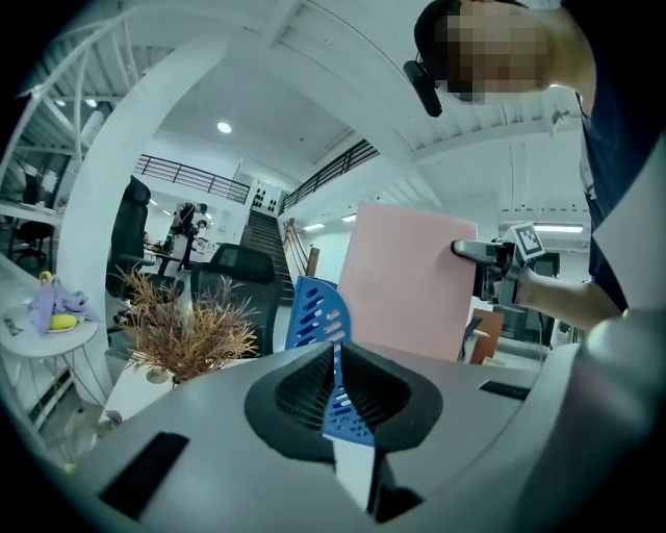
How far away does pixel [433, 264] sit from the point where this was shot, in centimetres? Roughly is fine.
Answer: 23 cm
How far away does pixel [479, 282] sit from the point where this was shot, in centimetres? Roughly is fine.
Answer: 24 cm
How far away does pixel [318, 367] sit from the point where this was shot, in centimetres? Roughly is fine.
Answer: 8 cm
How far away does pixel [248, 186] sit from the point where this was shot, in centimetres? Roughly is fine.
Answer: 464 cm
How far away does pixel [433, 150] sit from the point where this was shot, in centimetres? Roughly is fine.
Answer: 139 cm
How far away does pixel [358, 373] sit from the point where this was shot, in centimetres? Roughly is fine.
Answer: 8 cm
